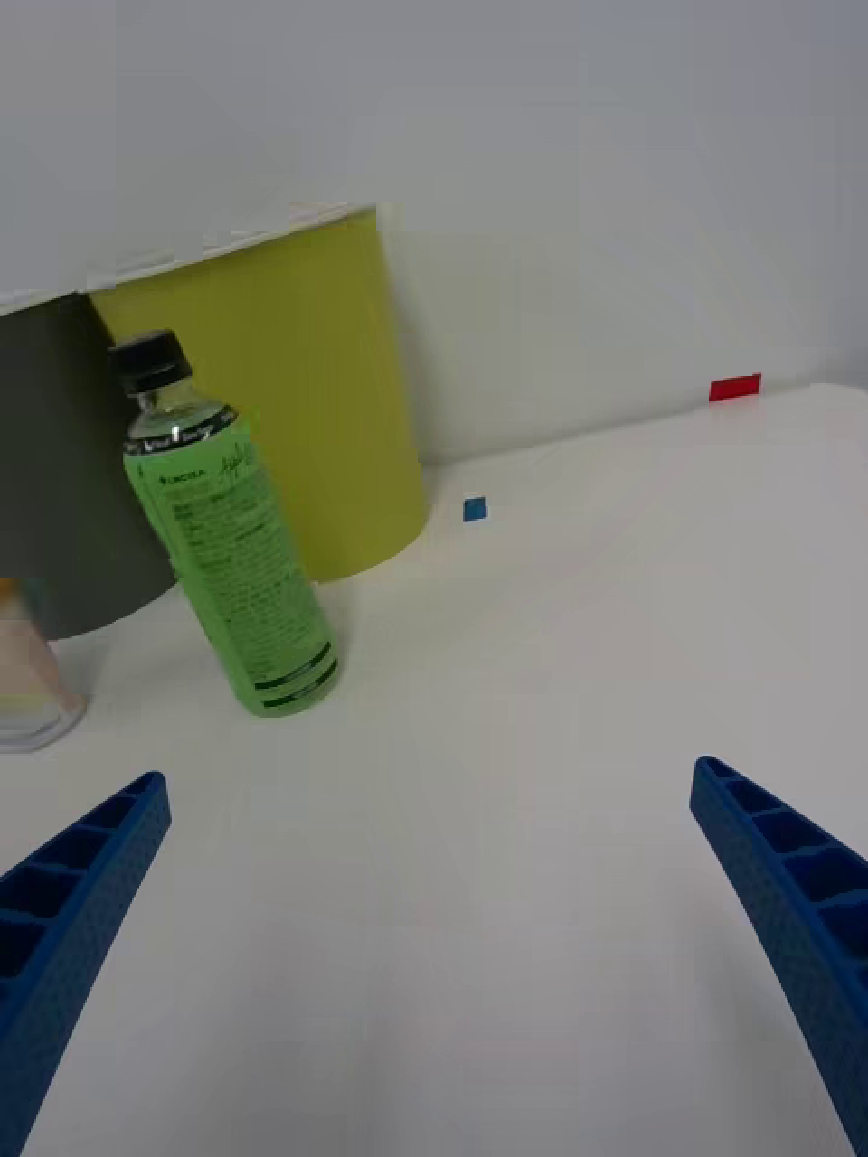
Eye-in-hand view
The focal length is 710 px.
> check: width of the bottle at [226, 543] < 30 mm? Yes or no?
No.
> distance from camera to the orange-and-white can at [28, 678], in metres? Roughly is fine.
About 0.41 m.
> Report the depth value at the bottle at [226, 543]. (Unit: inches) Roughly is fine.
About 13 in.
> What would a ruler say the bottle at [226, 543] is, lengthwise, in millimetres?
About 206 mm.
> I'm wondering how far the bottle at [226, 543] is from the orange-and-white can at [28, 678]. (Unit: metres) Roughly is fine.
About 0.17 m.
